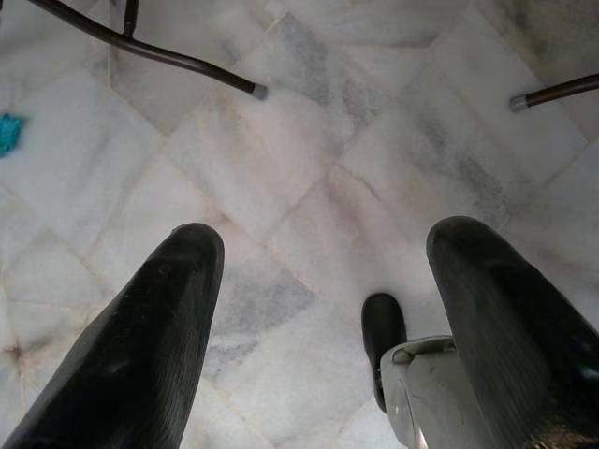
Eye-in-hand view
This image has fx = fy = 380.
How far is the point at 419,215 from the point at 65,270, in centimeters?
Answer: My estimate is 65.8 centimeters.
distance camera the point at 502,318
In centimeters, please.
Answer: Close to 6.9 centimeters.
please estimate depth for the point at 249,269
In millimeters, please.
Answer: Around 666 millimeters.
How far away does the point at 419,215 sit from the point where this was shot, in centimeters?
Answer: Looks like 64.5 centimeters.
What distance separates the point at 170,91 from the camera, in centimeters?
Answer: Roughly 71.8 centimeters.
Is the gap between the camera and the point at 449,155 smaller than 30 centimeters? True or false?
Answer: False.
